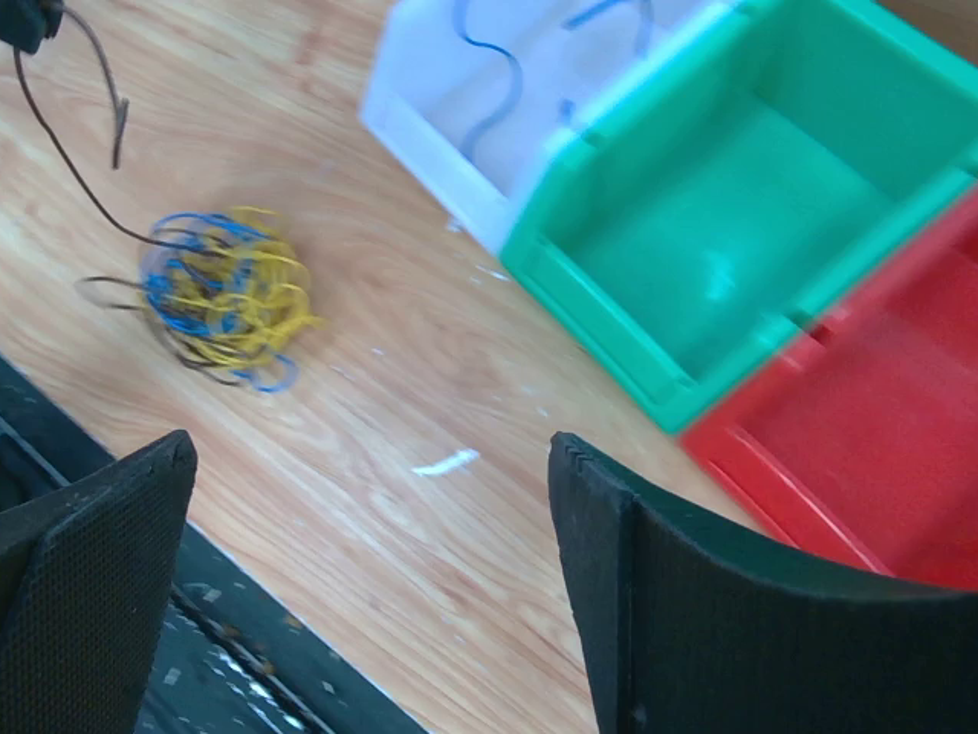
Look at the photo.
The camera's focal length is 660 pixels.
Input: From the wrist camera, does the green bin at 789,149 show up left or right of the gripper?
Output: I'm going with right.
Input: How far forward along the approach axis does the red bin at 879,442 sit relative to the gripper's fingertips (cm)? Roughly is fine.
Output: About 9 cm, forward only.
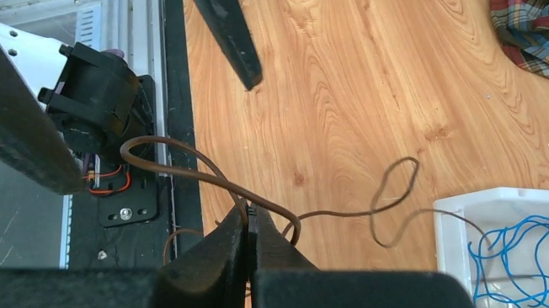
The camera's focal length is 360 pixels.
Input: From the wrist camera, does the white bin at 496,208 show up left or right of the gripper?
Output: I'm going with right.
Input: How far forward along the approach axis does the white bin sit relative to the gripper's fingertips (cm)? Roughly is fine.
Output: About 10 cm, forward only.
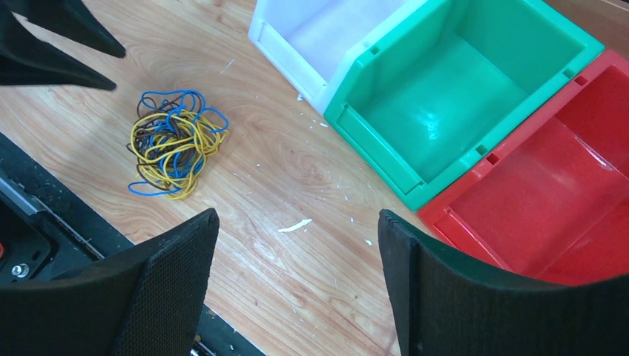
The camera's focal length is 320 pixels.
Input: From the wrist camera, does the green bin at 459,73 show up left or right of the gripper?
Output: I'm going with right.
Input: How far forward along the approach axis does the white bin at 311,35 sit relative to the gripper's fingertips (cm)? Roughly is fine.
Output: About 27 cm, forward only.
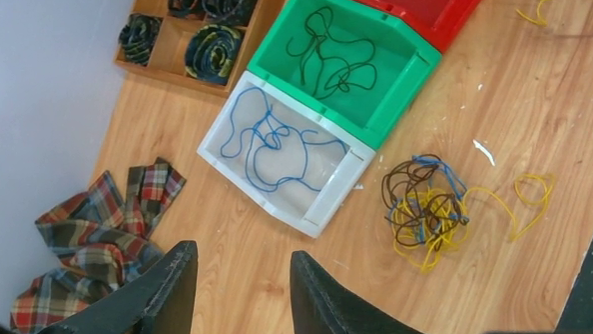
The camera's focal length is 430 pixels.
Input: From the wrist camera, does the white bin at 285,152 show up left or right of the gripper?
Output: I'm going with right.
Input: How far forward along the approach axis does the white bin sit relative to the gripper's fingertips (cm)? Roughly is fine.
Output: About 33 cm, forward only.
